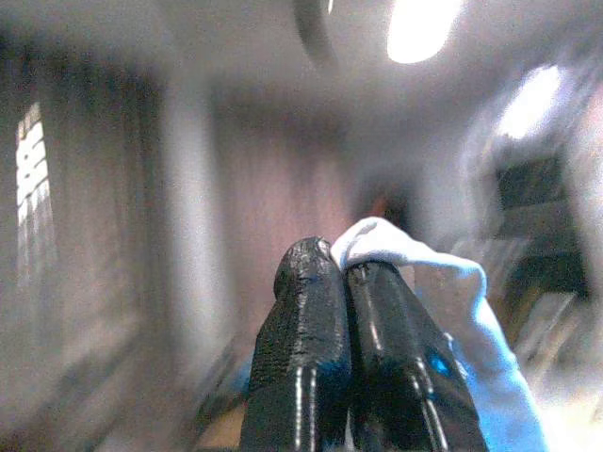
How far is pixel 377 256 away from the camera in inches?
3.34

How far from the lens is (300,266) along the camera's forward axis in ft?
0.256

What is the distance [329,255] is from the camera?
82mm

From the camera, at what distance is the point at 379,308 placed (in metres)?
0.069

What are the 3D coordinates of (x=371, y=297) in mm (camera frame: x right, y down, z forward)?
(13, 13, 72)

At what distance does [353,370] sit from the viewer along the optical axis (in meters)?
0.063

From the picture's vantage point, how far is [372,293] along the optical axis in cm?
7.3

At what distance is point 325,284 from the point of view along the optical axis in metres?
0.072

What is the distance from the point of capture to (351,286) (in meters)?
0.077

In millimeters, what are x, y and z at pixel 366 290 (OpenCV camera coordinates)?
(12, 12, 74)

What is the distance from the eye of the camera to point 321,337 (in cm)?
6.0

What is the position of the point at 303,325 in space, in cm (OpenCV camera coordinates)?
(0.0, 1.6, 6.2)
